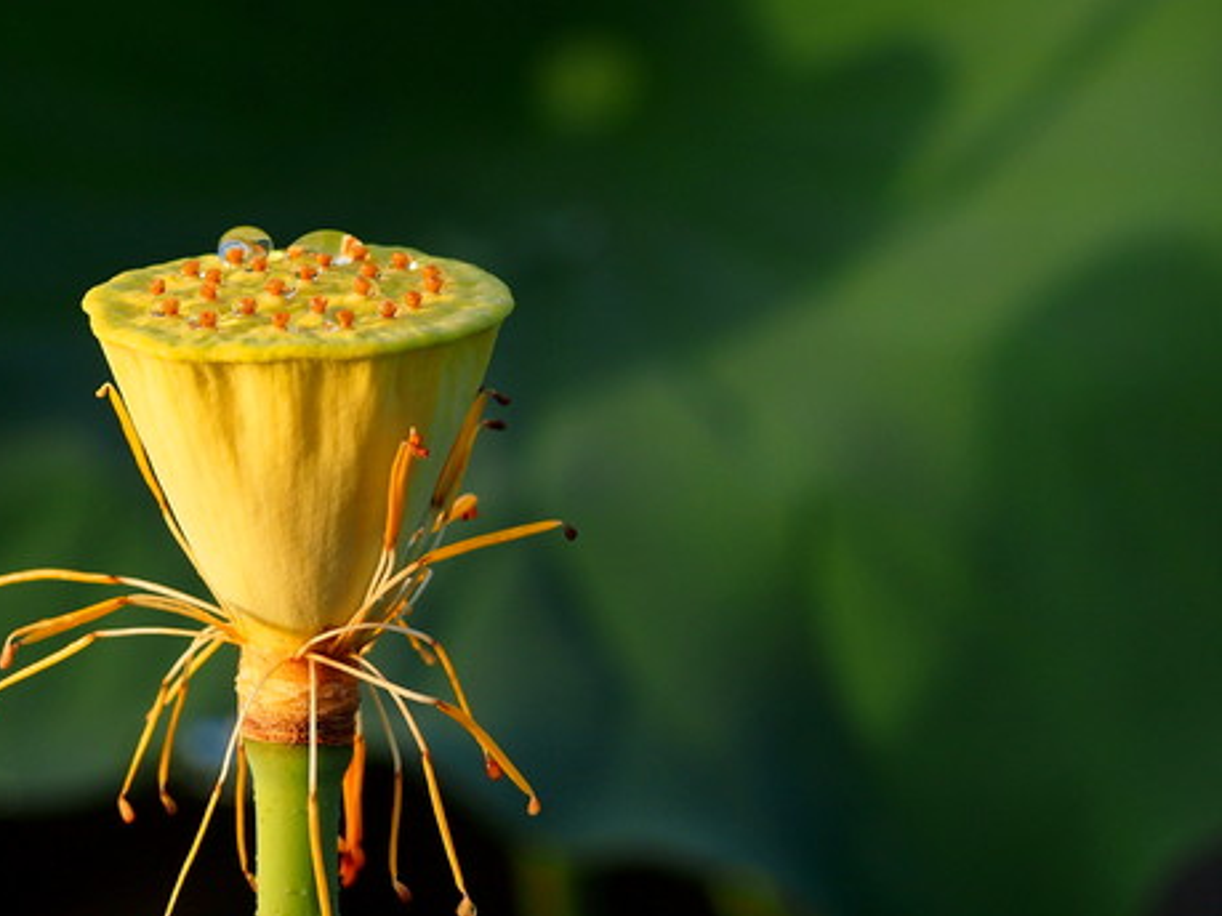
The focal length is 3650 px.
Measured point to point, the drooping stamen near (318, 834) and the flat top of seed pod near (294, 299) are 5 centimetres apart.
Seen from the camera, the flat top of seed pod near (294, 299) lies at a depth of 35 centimetres.
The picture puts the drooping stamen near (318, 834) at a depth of 34 centimetres.
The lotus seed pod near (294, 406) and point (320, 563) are 2 centimetres apart.
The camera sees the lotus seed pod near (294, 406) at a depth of 34 centimetres.
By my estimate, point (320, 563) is 35 centimetres from the camera.
